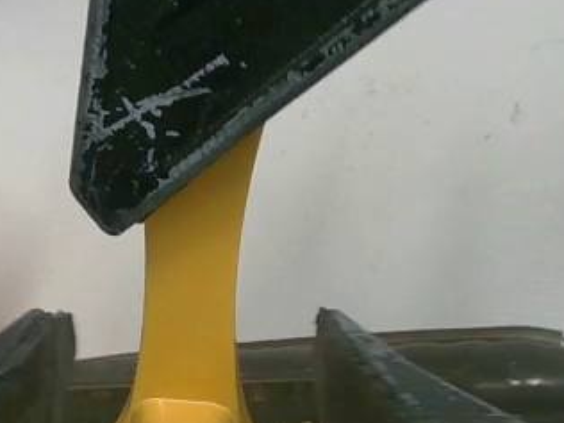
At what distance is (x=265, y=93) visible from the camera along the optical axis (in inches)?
4.42

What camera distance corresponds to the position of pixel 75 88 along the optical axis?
22.36 inches

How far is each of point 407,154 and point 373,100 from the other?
0.055 m

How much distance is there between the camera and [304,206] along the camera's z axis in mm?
444

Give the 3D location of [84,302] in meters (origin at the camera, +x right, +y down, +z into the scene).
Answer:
(-0.125, 0.058, 0.431)

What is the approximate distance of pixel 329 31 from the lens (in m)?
0.109

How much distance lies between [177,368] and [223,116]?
53 mm

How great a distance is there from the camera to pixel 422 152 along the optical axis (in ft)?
1.487

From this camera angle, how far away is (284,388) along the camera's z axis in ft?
0.972

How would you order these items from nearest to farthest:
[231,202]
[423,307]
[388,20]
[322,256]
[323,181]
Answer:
[388,20]
[231,202]
[423,307]
[322,256]
[323,181]

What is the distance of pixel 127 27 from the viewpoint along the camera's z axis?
0.361 feet

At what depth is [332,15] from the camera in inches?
4.28

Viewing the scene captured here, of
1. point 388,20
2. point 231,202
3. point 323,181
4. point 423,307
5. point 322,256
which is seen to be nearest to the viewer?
point 388,20

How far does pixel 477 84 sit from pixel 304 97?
114mm

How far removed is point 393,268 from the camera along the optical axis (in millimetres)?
405

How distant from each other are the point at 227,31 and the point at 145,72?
0.048ft

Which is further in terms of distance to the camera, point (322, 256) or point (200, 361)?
point (322, 256)

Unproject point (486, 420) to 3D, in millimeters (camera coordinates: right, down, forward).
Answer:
(26, 26, 91)

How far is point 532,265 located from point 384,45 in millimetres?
207

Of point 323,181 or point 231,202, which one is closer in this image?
point 231,202

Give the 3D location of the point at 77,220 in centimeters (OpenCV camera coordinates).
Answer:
(-14.3, 0.6, 47.6)

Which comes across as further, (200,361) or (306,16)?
(200,361)

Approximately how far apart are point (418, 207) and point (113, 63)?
13.16 inches
